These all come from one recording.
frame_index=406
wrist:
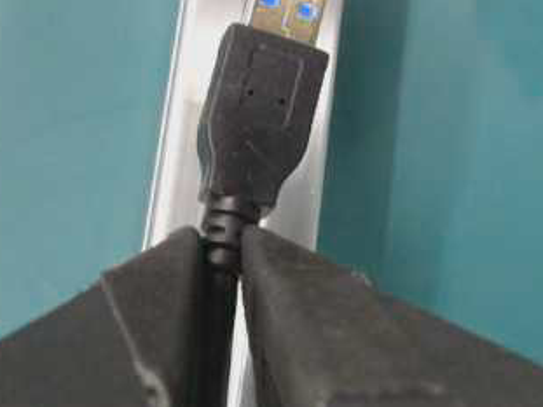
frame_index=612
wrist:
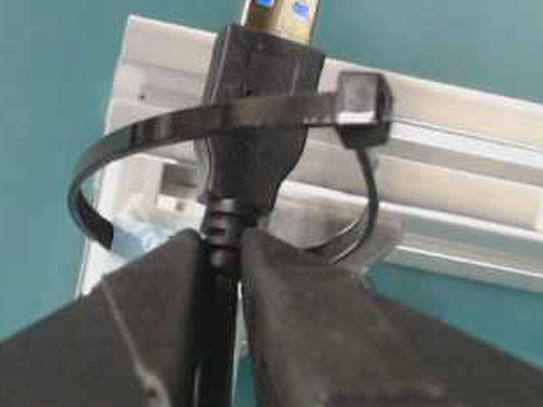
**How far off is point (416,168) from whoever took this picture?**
21.2 cm

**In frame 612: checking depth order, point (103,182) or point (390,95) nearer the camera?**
point (390,95)

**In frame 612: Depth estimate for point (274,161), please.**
16.1 cm

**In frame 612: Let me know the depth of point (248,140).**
16.0 cm

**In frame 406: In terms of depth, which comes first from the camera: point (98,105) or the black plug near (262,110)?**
the black plug near (262,110)

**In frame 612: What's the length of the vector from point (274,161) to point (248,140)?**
0.5 cm

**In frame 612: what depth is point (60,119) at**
22.9 cm

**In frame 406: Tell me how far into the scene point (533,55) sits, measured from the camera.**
24.8 cm

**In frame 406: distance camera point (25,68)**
22.5 cm

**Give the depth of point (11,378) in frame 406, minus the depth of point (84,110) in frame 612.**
-14.6 cm

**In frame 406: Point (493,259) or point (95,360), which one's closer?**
point (95,360)

